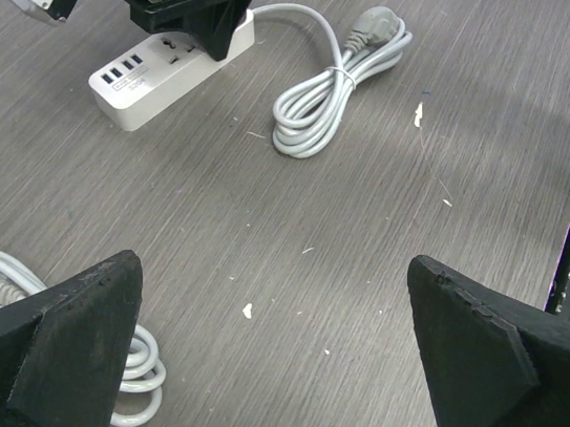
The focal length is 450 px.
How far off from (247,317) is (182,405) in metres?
0.072

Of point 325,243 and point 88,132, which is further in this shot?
point 88,132

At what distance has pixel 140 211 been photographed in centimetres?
35.7

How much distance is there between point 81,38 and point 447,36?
0.362 meters

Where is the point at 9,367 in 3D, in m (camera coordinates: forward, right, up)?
(0.076, -0.047, -0.026)

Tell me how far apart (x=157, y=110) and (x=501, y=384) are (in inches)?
14.39

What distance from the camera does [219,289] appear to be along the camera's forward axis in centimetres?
33.4

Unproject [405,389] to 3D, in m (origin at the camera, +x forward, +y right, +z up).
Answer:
(0.309, 0.082, -0.120)

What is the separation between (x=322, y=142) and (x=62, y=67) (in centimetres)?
25.4

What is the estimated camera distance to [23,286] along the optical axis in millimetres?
302

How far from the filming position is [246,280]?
1.106ft

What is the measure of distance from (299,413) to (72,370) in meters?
0.230

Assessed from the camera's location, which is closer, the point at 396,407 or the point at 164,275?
the point at 396,407

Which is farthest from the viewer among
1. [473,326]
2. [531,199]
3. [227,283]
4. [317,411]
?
[531,199]

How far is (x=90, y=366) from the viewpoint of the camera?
0.357 ft

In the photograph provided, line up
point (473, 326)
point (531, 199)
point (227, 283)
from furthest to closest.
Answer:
point (531, 199)
point (227, 283)
point (473, 326)

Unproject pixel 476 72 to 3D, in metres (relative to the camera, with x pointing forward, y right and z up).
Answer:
(0.435, 0.184, 0.136)

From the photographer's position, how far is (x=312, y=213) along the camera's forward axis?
36.3cm

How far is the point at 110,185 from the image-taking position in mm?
365

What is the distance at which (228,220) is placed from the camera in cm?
35.7

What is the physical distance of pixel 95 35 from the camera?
43.4cm

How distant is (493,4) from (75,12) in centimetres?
43.4
